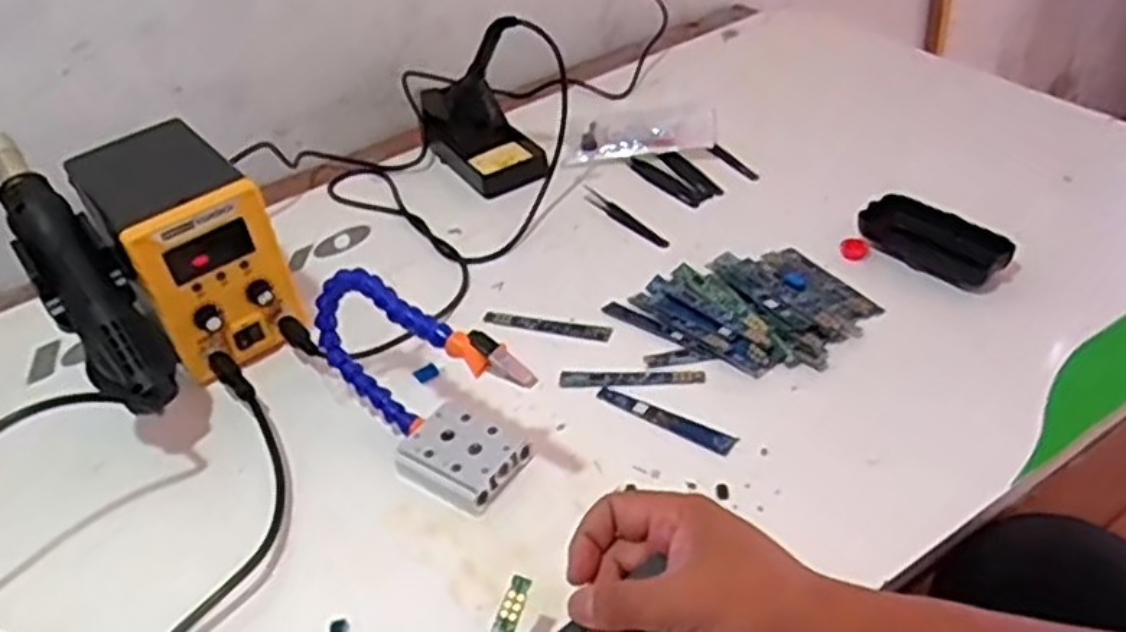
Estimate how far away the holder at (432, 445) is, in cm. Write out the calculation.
Opposite edges: (318, 336), (532, 455)
Real size ≈ 15.7 cm
Apparent size = √((532 − 318)² + (455 − 336)²) = 245 px
Focal length ≈ 900 px
Distance = focal length × real size / apparent size = 900 × 15.7 / 245 = 57.7 cm
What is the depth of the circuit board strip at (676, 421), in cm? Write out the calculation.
Opposite edges: (597, 393), (733, 448)
Real size ≈ 9.7 cm
Apparent size = √((733 − 597)² + (448 − 393)²) = 147 px
Distance = focal length × real size / apparent size = 900 × 9.7 / 147 = 59.4 cm
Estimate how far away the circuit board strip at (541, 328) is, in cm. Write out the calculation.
Opposite edges: (483, 317), (611, 335)
Real size ≈ 9.8 cm
Apparent size = √((611 − 483)² + (335 − 317)²) = 129 px
Distance = focal length × real size / apparent size = 900 × 9.8 / 129 = 68.4 cm
